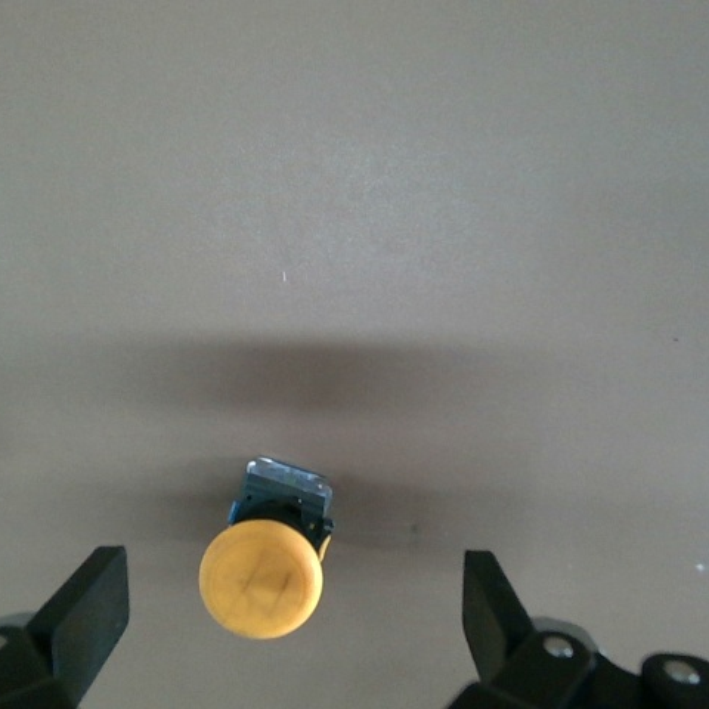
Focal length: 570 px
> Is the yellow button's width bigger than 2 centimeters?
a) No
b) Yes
b
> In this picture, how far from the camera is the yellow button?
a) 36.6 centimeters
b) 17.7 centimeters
b
